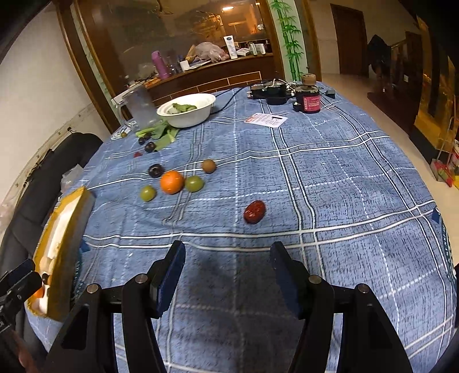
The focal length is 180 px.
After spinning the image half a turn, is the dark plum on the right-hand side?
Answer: yes
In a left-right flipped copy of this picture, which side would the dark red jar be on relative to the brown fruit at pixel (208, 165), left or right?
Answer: left
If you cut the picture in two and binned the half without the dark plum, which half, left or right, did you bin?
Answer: right
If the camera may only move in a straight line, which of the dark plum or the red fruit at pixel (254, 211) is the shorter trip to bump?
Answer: the red fruit
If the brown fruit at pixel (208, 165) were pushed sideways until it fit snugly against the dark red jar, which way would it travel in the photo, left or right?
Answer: right
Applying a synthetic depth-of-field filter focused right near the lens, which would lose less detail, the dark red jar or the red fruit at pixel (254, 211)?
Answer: the red fruit
